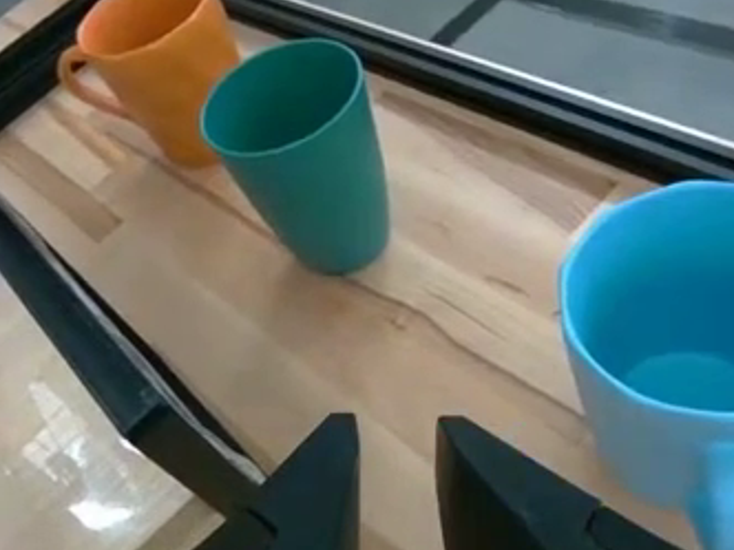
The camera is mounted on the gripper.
Operator: To tow the light blue mug farther from the dark green cup, which way should the robot drag it, right or left?
Robot: Right.
Operator: If I nudge the light blue mug closer to the dark green cup, which way does it travel in the photo, right or left?
Robot: Left.
